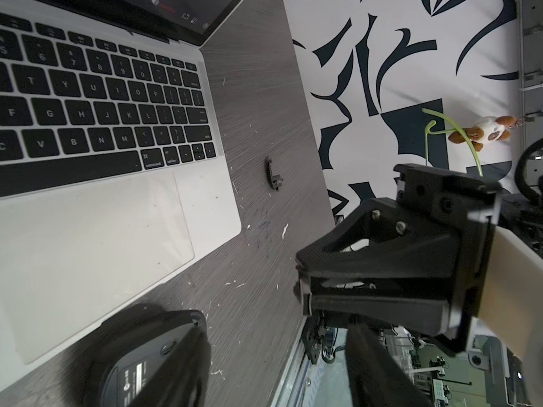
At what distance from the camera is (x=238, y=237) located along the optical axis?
35.3 centimetres

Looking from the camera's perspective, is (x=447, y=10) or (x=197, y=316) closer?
(x=197, y=316)

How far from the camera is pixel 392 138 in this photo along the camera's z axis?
2.199ft

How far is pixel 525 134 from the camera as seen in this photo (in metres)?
0.552

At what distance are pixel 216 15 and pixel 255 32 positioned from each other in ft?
0.674

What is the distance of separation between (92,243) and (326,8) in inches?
27.00

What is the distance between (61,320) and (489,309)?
9.64 inches

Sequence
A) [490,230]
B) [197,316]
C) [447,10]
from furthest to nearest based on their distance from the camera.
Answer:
[447,10] > [197,316] > [490,230]

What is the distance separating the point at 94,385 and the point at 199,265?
129 mm

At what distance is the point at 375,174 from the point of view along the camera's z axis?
0.723 meters

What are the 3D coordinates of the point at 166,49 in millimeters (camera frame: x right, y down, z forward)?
(-106, -146, 263)

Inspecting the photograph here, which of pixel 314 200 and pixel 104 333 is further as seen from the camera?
pixel 314 200

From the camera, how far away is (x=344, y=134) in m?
0.717

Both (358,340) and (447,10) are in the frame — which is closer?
(358,340)

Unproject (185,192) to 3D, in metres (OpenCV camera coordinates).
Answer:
(-0.087, -0.011, 0.268)

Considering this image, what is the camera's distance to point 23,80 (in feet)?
0.528

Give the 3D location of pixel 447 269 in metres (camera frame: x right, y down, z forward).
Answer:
(0.086, 0.030, 0.130)

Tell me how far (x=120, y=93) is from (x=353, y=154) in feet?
2.043

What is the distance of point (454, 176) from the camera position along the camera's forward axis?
14.4 centimetres

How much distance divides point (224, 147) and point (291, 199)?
204 millimetres

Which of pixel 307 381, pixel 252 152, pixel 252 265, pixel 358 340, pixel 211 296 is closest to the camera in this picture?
pixel 358 340

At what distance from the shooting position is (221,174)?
0.321 metres

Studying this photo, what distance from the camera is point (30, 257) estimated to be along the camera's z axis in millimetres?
160
